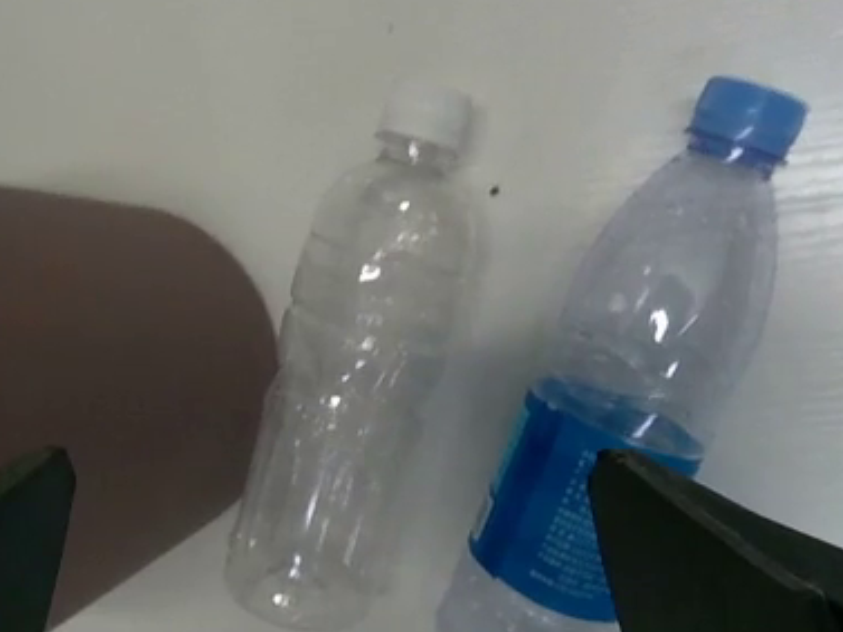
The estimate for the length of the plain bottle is 21 cm.
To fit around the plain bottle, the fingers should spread 7 cm.
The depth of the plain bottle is 33 cm.
